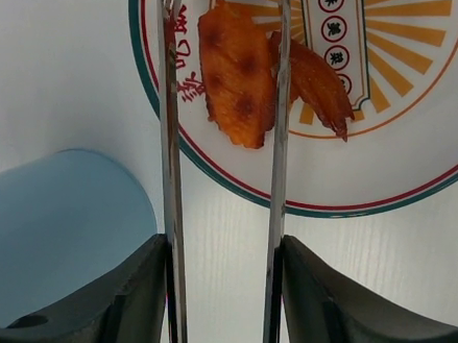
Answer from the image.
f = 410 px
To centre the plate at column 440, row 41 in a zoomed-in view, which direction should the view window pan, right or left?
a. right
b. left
a.
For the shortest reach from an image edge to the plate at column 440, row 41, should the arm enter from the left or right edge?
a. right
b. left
a.
